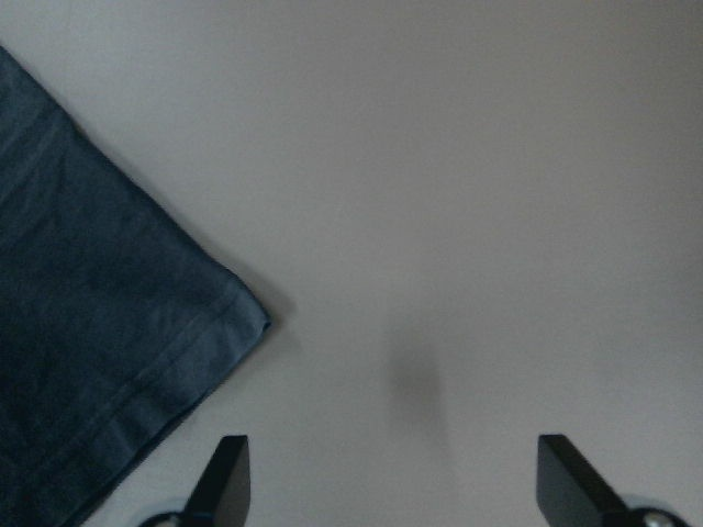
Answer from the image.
Can you tell if pixel x=345, y=135 is more than 40 cm away from the camera? Format: JSON
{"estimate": false}

Estimate how far pixel x=218, y=37 lies from pixel x=268, y=439 in the physical scene. In centimeters, please. Format: JSON
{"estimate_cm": 19.3}

How far away does pixel x=218, y=37 sit from the point where this was shot, in centimeters? Format: JSON
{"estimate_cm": 25.4}

Camera distance of pixel x=151, y=243, in centimeters? Format: JSON
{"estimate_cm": 23.6}

Roughly how far is pixel x=338, y=348 from pixel x=151, y=243 in the actual scene, in centimeters? Format: JSON
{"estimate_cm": 10.3}

